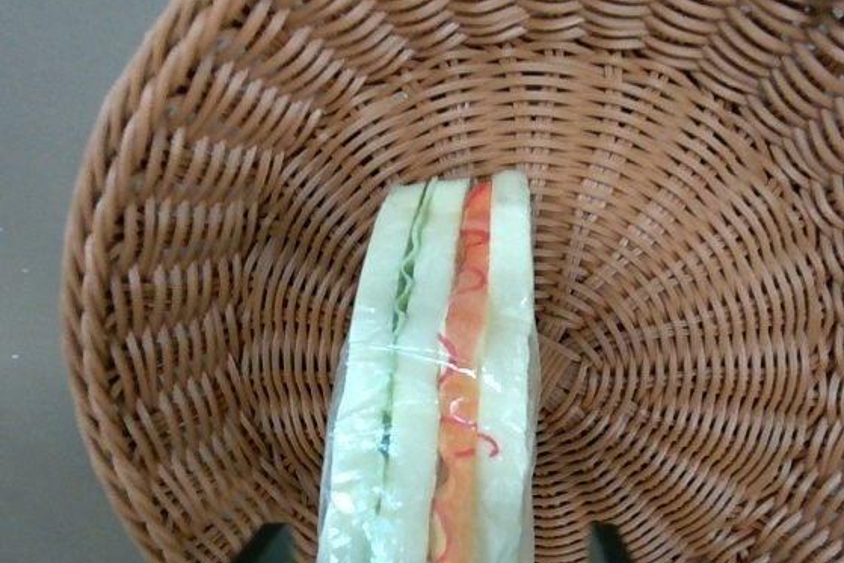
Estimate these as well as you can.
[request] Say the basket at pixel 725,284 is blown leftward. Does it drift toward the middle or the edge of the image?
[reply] the middle
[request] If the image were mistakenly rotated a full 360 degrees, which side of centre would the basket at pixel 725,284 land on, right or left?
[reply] right
